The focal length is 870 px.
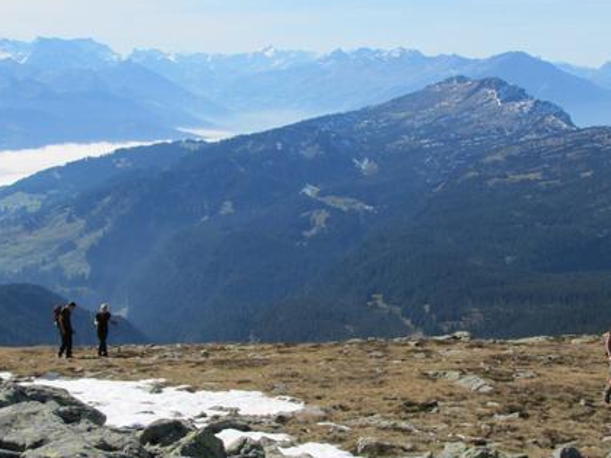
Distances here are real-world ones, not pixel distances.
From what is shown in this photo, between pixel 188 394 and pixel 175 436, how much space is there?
459 inches

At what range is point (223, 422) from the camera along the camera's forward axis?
2641 cm

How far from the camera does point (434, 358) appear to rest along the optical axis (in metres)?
42.9

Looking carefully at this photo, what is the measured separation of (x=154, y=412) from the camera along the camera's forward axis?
1165 inches

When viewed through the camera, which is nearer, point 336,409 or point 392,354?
point 336,409

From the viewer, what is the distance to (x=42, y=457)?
560 inches

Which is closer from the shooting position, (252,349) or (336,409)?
(336,409)

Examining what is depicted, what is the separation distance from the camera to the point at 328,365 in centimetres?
4102

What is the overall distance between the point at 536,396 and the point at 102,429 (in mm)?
17749

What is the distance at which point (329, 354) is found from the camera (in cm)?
4642

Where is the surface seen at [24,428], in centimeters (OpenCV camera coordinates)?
(-572, 407, 1786)

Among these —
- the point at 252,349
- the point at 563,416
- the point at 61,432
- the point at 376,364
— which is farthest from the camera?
the point at 252,349

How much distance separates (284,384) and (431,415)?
26.3 feet

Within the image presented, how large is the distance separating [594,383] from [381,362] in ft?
35.0

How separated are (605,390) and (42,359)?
1108 inches

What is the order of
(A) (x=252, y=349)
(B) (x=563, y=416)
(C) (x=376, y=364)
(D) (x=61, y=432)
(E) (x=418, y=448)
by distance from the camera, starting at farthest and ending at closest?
(A) (x=252, y=349) > (C) (x=376, y=364) > (B) (x=563, y=416) > (E) (x=418, y=448) > (D) (x=61, y=432)

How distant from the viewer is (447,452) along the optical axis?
22.8 metres

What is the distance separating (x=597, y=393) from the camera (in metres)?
32.2

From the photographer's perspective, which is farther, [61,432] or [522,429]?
[522,429]

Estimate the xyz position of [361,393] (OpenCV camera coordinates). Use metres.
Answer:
(2.14, 6.27, 32.87)

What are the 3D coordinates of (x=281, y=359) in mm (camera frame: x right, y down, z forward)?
(-1213, 6683, 44148)

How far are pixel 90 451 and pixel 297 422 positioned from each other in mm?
13597

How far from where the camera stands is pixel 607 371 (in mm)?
37972
